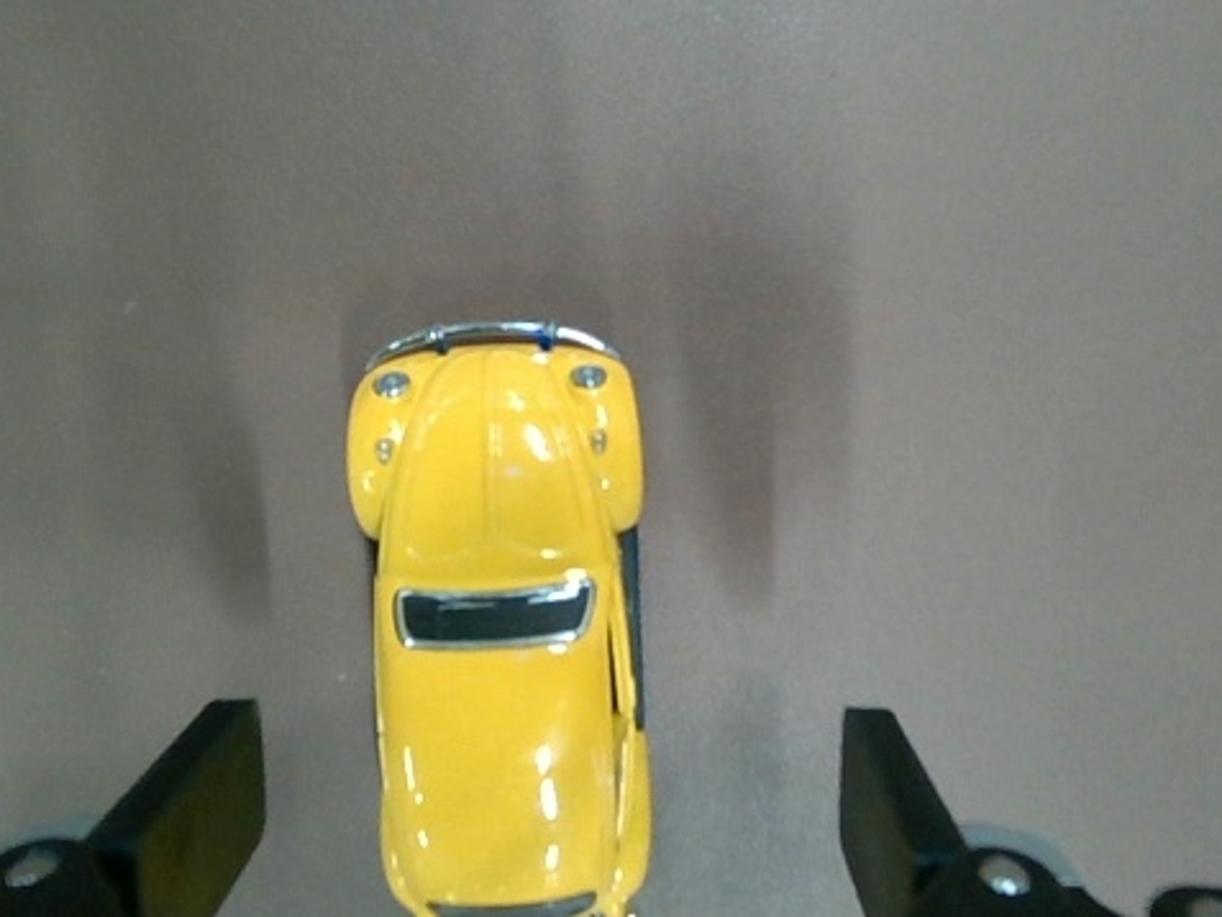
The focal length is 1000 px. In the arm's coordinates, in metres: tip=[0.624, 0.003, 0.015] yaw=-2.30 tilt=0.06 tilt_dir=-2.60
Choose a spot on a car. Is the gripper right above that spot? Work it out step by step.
Car: at (500, 649)
Going straight down, the gripper lands at: (561, 728)
Error right in the image ≈ -0.008 m
Error up in the image ≈ 0.022 m
Image right, in the arm's axes = (cos(yaw), sin(yaw)) = (cos(-2.30), sin(-2.30)) = (-0.666, -0.746)
Image up, in the arm's axes = (-sin(yaw), cos(yaw)) = (0.746, -0.666)
Move = error right × image right + error up × image up = -0.008 × (-0.666, -0.746) + 0.022 × (0.746, -0.666) = (0.022, -0.009) m
Goal = tip + move = (0.624, 0.003) + (0.022, -0.009) = (0.646, -0.006) m
Length of the move = √(0.022² + (-0.009)²) = 0.024 m
Lined up (within 0.02 m)? 0.024 ≥ 0.02, so no
